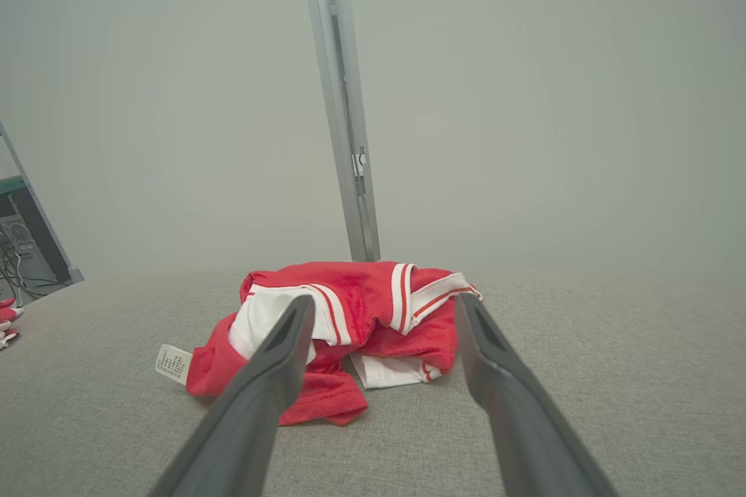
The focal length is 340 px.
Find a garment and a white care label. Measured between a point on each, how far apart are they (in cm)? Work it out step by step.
Garment: at (384, 304), depth ≈ 25.4 cm
White care label: at (174, 360), depth ≈ 26.5 cm
Offset in the image plane ≈ 16.9 cm
Depth offset = 26.5 - 25.4 = 1.1 cm
Total distance = √(offset in the image plane² + depth offset²) = √(16.9² + 1.1²) = 16.9 cm
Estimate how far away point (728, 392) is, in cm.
23.0
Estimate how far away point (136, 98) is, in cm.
77.2
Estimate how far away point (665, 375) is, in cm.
24.9
